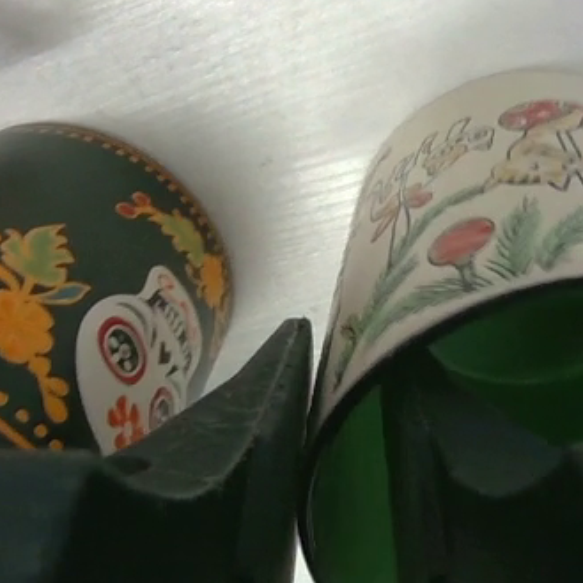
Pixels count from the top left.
the floral mug @ x=546, y=250 left or right of hand: right
